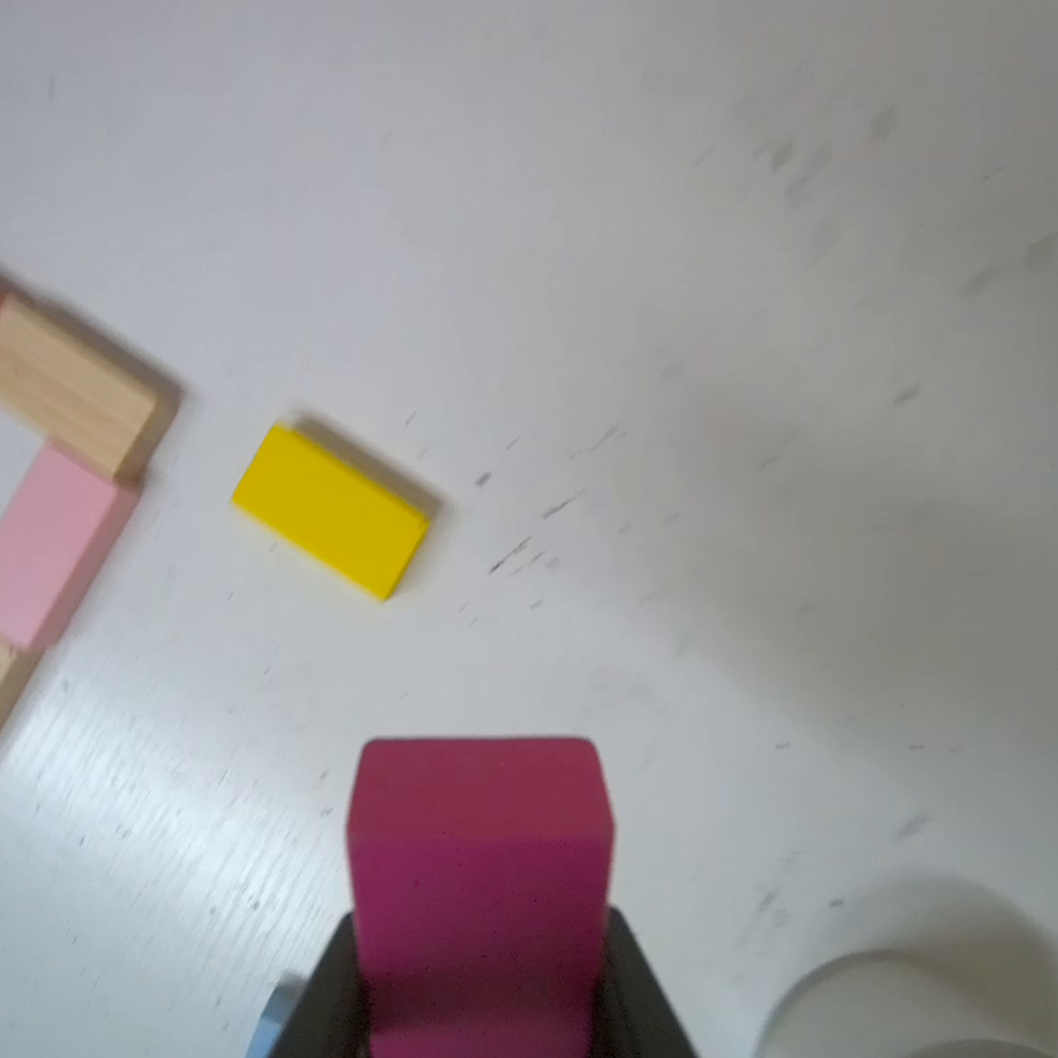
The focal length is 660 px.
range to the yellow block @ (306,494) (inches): 8.6
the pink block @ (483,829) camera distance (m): 0.077
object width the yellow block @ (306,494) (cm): 3.0
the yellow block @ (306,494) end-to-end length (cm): 6.0
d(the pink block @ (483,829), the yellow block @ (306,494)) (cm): 16.1
